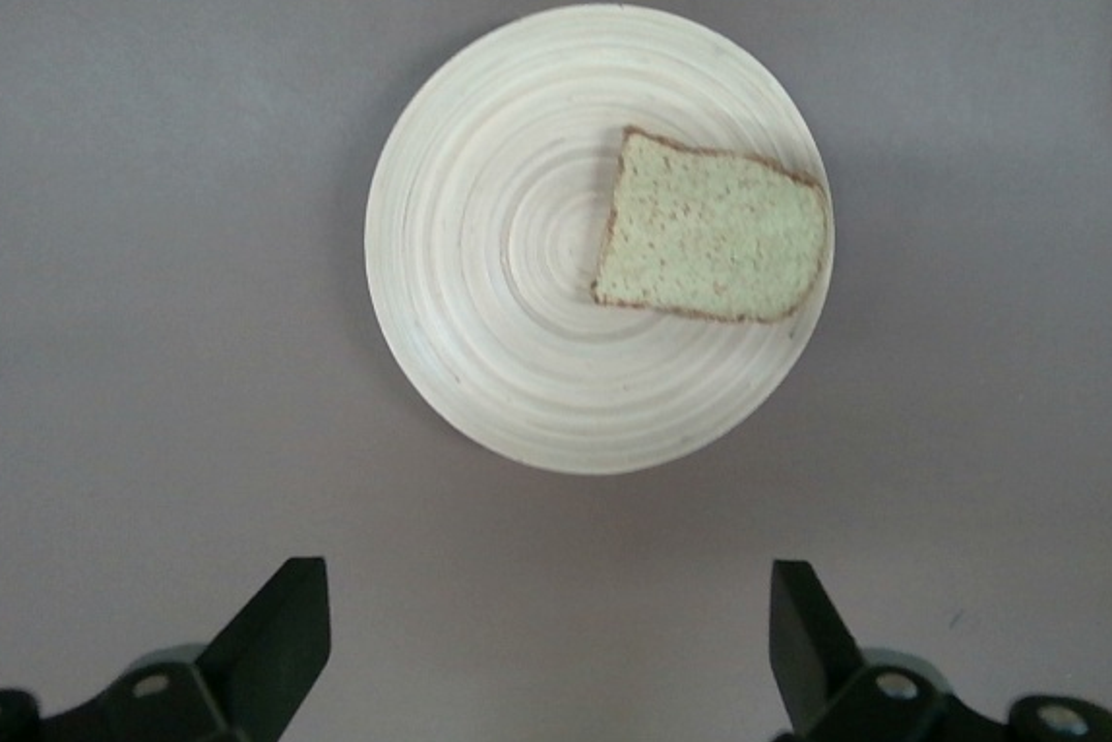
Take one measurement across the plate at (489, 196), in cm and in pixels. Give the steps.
Physical span ≈ 31.2 cm
Edges: (576, 6), (619, 471)
Apparent span = √((619 - 576)² + (471 - 6)²) = 467 px
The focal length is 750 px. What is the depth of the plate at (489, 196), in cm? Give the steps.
Distance from the camera = focal length × physical span / apparent span = 750 × 31.2 / 467 = 50.1 cm
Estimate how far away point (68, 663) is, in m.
0.537
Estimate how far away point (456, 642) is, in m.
0.580
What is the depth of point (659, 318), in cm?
52.9
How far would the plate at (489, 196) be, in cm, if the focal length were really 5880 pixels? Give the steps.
Distance from the camera = focal length × physical span / apparent span = 5880 × 31.2 / 467 = 392.8 cm
